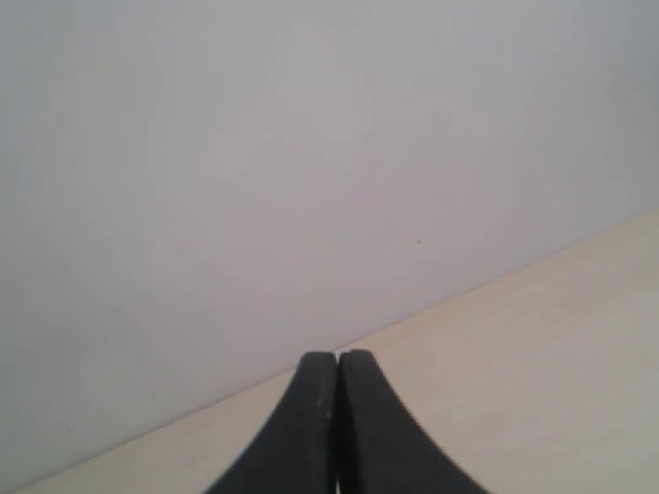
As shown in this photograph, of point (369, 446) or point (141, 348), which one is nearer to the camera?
point (369, 446)

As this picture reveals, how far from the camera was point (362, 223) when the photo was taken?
2.094 feet

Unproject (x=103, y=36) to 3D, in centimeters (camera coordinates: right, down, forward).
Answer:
(-19.6, -18.2, 52.8)

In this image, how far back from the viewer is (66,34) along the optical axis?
0.523 metres

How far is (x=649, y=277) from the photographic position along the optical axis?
1.870ft

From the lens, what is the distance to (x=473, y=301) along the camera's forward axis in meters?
0.670

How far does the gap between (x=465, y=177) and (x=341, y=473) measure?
555mm

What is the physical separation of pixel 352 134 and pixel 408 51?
9.3cm

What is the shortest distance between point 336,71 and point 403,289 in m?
0.250

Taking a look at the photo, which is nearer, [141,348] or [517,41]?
[517,41]

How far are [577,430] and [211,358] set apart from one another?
394 millimetres

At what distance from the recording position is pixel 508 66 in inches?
23.18

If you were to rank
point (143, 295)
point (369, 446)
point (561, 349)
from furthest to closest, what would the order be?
point (143, 295) → point (561, 349) → point (369, 446)

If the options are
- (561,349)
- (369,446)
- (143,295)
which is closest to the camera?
(369,446)

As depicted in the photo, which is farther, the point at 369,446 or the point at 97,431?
the point at 97,431

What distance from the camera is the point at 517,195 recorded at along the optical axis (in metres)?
0.648

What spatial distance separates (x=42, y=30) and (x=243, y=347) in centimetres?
36.9

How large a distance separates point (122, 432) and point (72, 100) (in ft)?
1.242

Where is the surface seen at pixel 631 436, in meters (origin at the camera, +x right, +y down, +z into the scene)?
(0.199, 0.125, 0.411)

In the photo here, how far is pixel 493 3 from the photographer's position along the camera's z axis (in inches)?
22.11

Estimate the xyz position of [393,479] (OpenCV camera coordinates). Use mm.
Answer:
(8, 28, 75)

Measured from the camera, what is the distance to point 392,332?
2.246 feet

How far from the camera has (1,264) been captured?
60.7 centimetres
